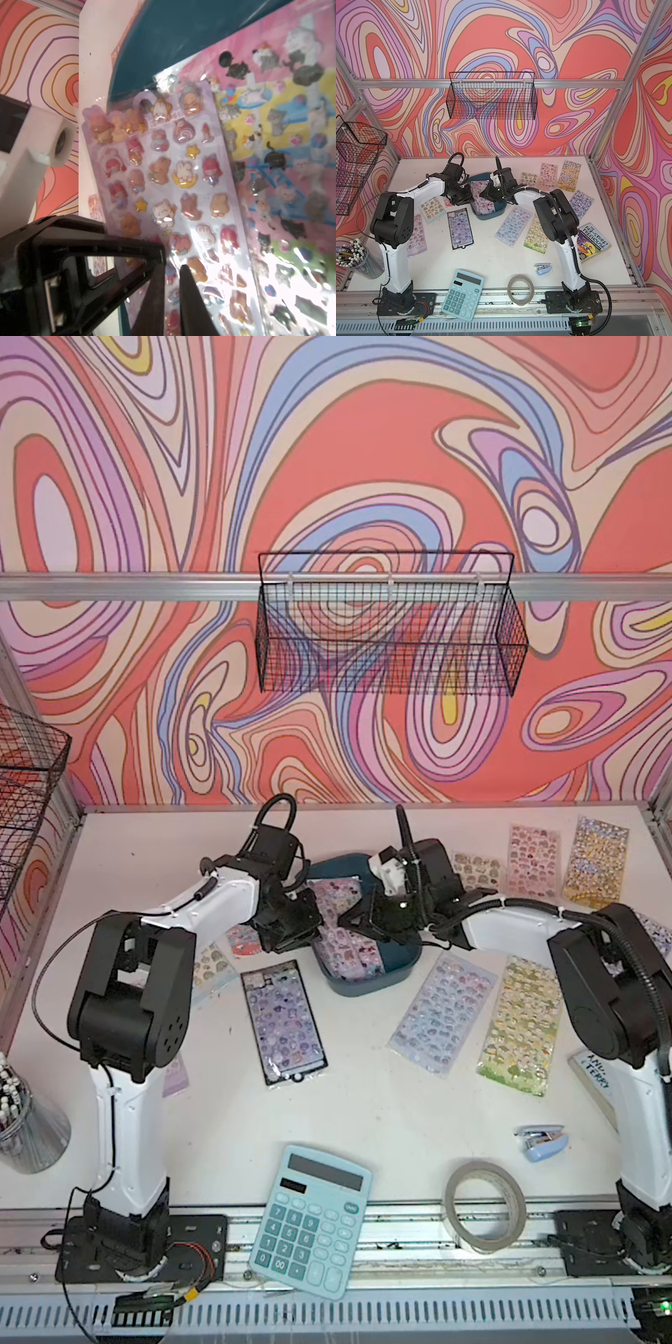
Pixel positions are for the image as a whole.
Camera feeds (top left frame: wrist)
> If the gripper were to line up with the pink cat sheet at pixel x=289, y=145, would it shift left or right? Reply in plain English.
Relative to my fingers, the pink cat sheet at pixel x=289, y=145 is on my right.
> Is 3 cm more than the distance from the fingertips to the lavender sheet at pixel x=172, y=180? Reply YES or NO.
NO
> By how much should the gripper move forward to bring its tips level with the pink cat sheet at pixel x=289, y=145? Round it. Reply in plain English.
Depth-wise, along the approach, the pink cat sheet at pixel x=289, y=145 lies in front of the fingers by 3 cm.
